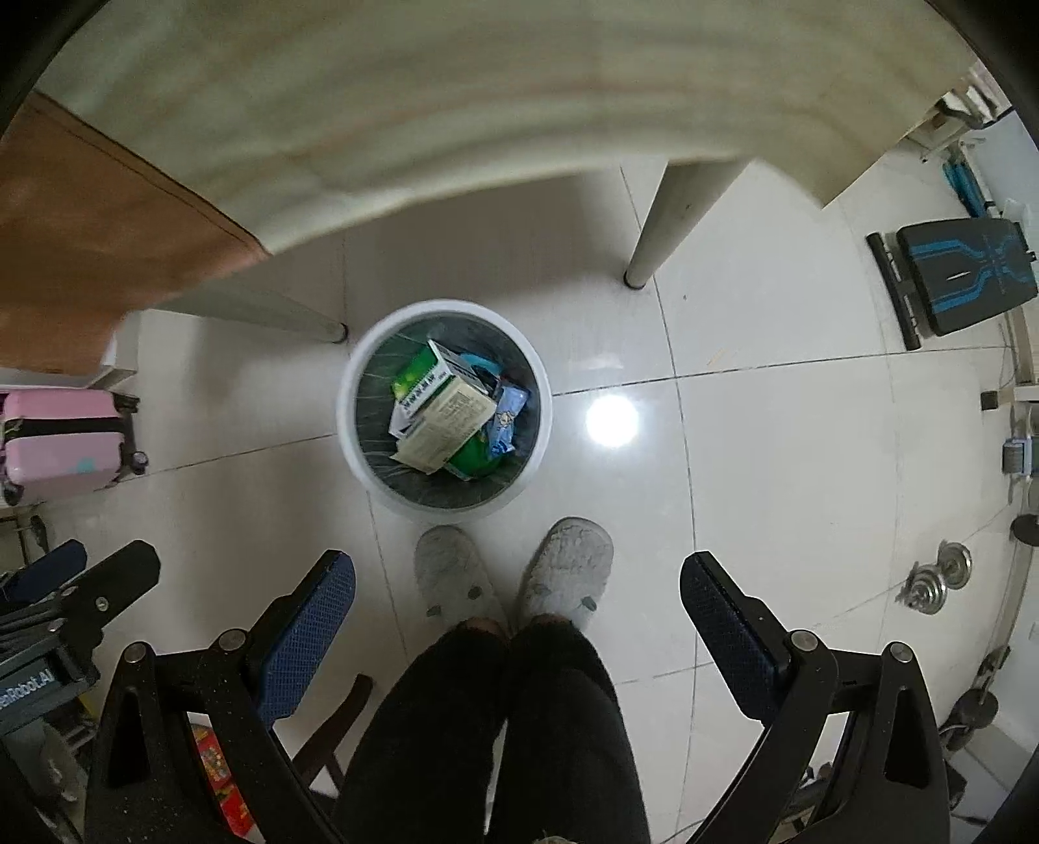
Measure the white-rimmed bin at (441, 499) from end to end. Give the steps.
Real size ≈ 25.0 cm
Edges: (444, 300), (444, 522)
Size in the image = 522 − 300 = 222 px
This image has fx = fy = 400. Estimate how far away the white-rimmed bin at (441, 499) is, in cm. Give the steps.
Distance = focal length × real size / size in the image = 400 × 25.0 / 222 = 45.0 cm
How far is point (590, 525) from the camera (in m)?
0.654
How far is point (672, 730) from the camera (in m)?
0.678
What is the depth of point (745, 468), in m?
0.653
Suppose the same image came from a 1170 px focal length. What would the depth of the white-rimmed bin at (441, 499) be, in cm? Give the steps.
Distance = focal length × real size / size in the image = 1170 × 25.0 / 222 = 131.8 cm
